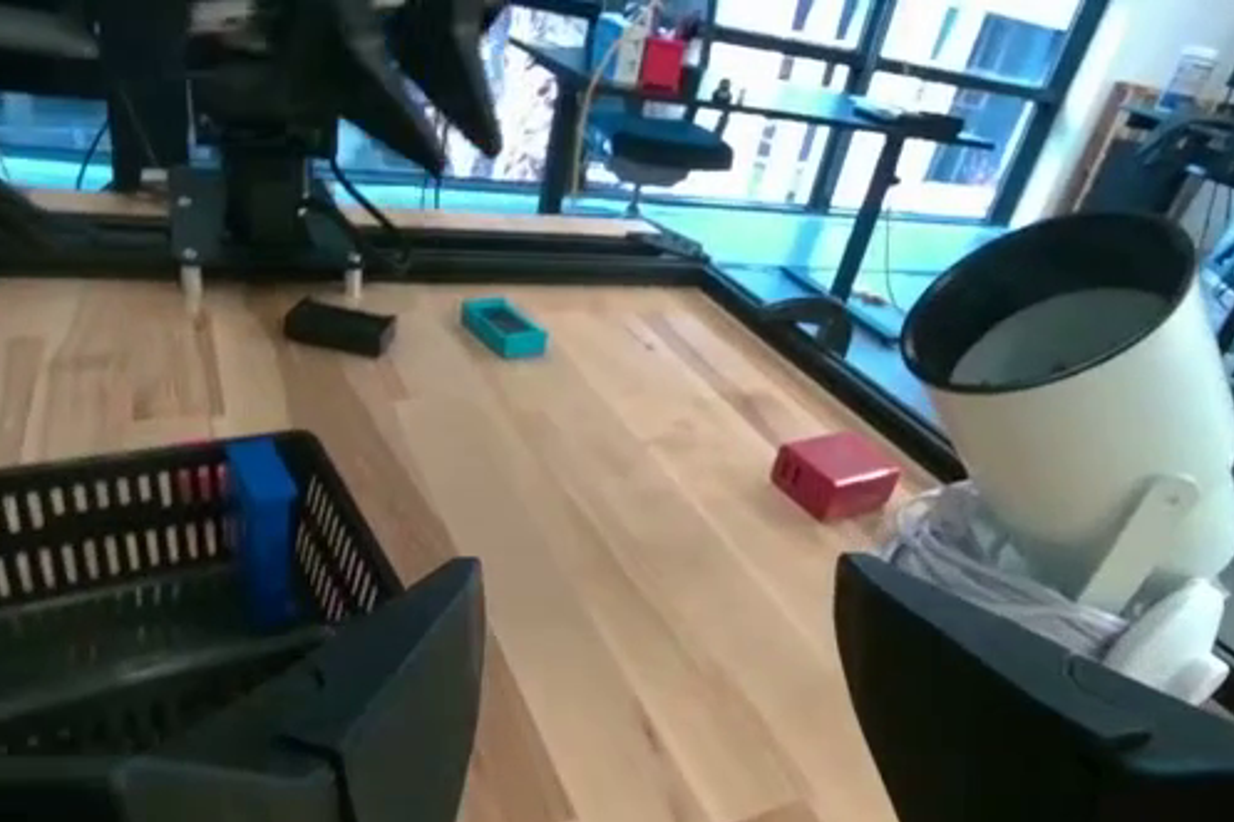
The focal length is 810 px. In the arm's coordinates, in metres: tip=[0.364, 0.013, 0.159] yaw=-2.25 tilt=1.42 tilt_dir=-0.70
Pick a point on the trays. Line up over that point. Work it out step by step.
Trays: pixel (38, 597)
Spot straight below the gripper: below the picture
Error right in the picture ≈ -0.195 m
Error up in the picture ≈ 0.137 m
Picture right, in the arm's axes = (cos(yaw), sin(yaw)) = (cos(-2.25), sin(-2.25)) = (-0.628, -0.778)
Picture up, in the arm's axes = (-sin(yaw), cos(yaw)) = (0.778, -0.628)
Move = error right * picture right + error up * picture up = -0.195 * (-0.628, -0.778) + 0.137 * (0.778, -0.628) = (0.229, 0.066) m
Goal = tip + move = (0.364, 0.013) + (0.229, 0.066) = (0.593, 0.079) m
Distance to move = sqrt(0.229^2 + 0.066^2) = 0.238 m
Lined up before moving (within 0.02 m)? 0.238 >= 0.02, so no
